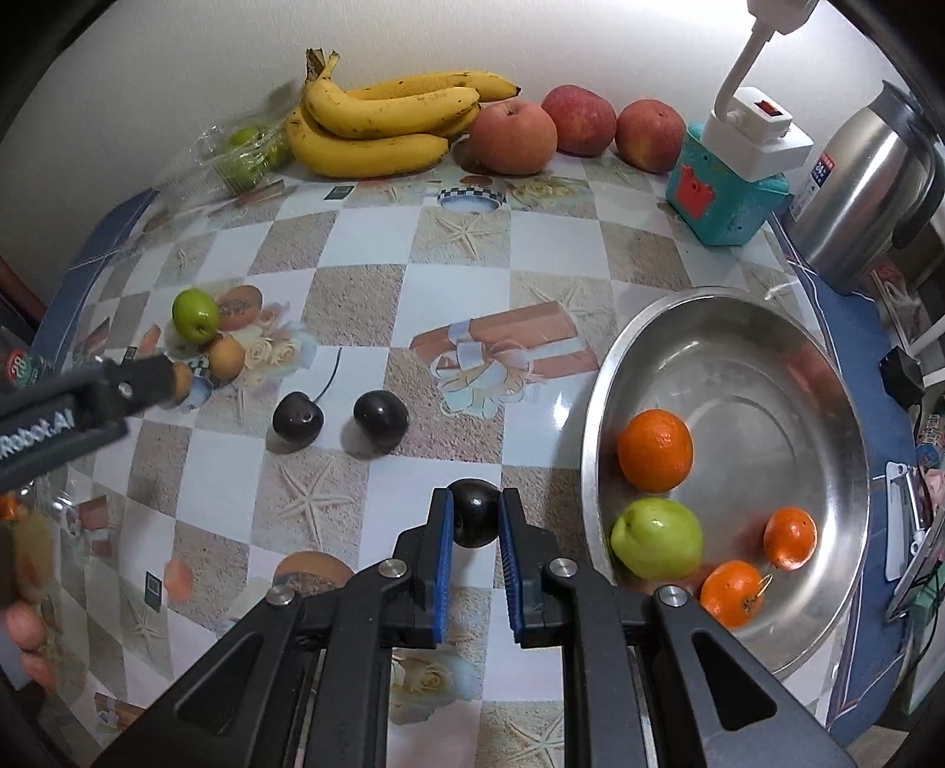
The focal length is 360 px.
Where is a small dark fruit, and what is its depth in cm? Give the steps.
Pixel: (476, 511)
Opposite edges: (472, 478), (481, 547)
Size in the image = sqrt((481 - 472)^2 + (547 - 478)^2) = 70 px
Actual size: about 2.6 cm
Distance = focal length * actual size / size in the image = 360 * 2.6 / 70 = 13.4 cm
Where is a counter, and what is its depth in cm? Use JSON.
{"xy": [367, 249], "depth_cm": 22.7}
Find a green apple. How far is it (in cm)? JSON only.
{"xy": [657, 538], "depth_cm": 12.8}
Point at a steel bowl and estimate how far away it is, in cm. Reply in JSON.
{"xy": [762, 355], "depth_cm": 18.8}
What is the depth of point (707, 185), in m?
0.19
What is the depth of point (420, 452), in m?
0.18
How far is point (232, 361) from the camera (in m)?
0.19
